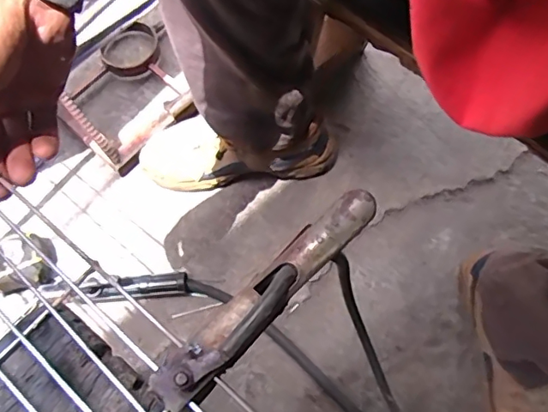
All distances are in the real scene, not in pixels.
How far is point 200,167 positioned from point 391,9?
0.343 meters

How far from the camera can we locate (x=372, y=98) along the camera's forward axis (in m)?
0.821

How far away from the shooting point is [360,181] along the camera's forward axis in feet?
2.477

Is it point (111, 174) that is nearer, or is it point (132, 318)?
point (132, 318)

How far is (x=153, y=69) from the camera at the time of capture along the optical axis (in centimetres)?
83.9

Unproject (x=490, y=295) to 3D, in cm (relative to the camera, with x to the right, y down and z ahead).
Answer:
(24.9, 10.3, 59.0)

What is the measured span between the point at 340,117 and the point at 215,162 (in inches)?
8.55

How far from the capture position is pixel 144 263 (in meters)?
0.762

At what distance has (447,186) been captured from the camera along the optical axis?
0.760m

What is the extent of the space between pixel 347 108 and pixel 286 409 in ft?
1.494

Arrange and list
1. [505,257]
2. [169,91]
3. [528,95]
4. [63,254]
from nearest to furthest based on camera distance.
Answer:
1. [528,95]
2. [505,257]
3. [63,254]
4. [169,91]

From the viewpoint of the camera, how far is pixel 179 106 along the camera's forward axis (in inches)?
30.62

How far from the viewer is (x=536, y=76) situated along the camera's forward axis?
0.744 feet

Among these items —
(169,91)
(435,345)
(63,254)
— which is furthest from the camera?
(169,91)

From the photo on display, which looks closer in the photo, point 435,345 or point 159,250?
point 435,345

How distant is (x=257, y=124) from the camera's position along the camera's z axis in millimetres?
644

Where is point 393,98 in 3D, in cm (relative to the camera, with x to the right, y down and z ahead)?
(18.9, -17.1, 81.9)

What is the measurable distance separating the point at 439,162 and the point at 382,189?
10.0cm

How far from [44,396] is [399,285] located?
0.533m

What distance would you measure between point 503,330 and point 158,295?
0.431 metres

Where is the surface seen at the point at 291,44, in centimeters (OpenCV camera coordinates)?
(1.8, -17.5, 55.7)

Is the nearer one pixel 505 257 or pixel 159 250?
pixel 505 257

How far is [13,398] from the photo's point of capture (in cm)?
28.3
